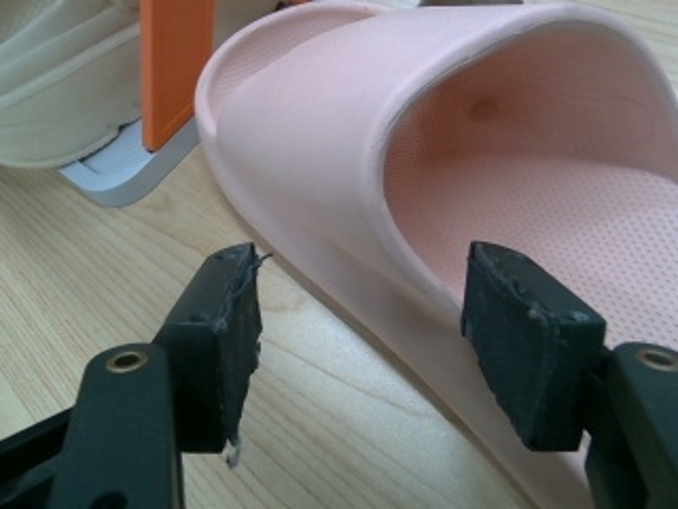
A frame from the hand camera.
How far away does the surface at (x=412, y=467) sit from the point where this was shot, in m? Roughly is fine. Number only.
0.13
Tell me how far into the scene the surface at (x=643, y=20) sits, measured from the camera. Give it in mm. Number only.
199
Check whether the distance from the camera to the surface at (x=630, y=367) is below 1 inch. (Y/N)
N
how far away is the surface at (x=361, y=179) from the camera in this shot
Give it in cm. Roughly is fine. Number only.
10
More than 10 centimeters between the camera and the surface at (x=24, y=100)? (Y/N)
Y
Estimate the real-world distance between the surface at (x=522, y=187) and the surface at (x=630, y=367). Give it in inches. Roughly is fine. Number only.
4
